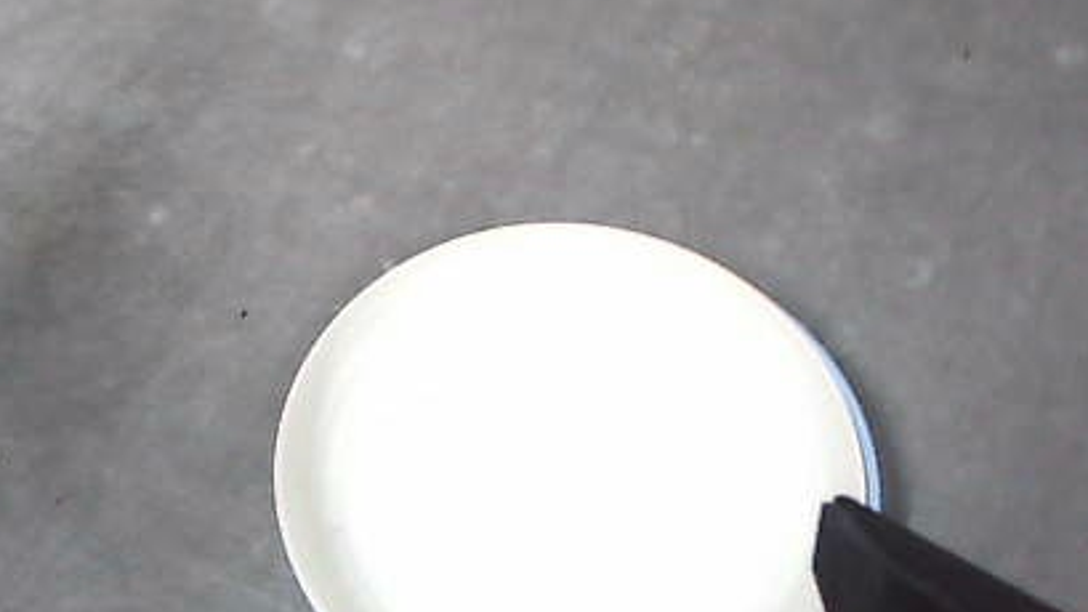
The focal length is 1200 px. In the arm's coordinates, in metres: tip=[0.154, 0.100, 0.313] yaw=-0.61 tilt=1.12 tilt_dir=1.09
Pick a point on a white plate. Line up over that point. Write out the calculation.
White plate: pixel (570, 466)
Where the gripper would land: below the picture
Offset right in the picture ≈ 0.001 m
Offset up in the picture ≈ 0.180 m
Picture right, in the arm's axes = (cos(yaw), sin(yaw)) = (cos(-0.61), sin(-0.61)) = (0.820, -0.573)
Picture up, in the arm's axes = (-sin(yaw), cos(yaw)) = (0.573, 0.820)
Move = offset right * picture right + offset up * picture up = 0.001 * (0.820, -0.573) + 0.180 * (0.573, 0.820) = (0.104, 0.147) m
Target = tip + move = (0.154, 0.100) + (0.104, 0.147) = (0.258, 0.247) m
Length of the move = sqrt(0.104^2 + 0.147^2) = 0.180 m
Already lined up (within 0.02 m)? 0.180 >= 0.02, so no
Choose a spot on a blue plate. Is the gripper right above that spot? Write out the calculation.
Blue plate: pixel (674, 509)
Where the gripper would land: below the picture
Offset right in the picture ≈ 0.035 m
Offset up in the picture ≈ 0.159 m
Picture right, in the arm's axes = (cos(yaw), sin(yaw)) = (cos(-0.61), sin(-0.61)) = (0.820, -0.573)
Picture up, in the arm's axes = (-sin(yaw), cos(yaw)) = (0.573, 0.820)
Move = offset right * picture right + offset up * picture up = 0.035 * (0.820, -0.573) + 0.159 * (0.573, 0.820) = (0.120, 0.110) m
Target = tip + move = (0.154, 0.100) + (0.120, 0.110) = (0.274, 0.210) m
Length of the move = sqrt(0.120^2 + 0.110^2) = 0.163 m
Lined up (within 0.02 m)? 0.163 >= 0.02, so no
